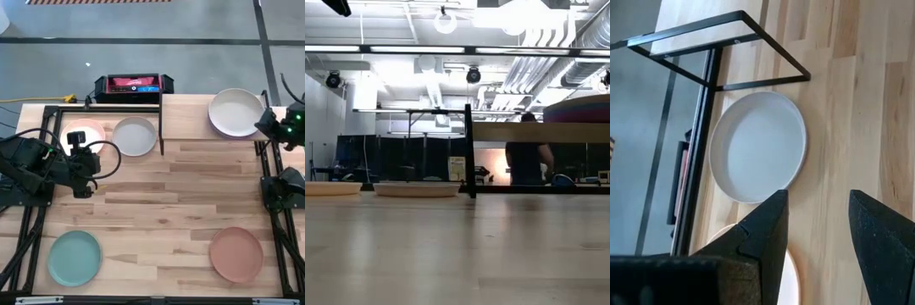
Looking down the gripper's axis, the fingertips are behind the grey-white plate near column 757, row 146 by 34.3 cm.
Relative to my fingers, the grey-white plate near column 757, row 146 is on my left.
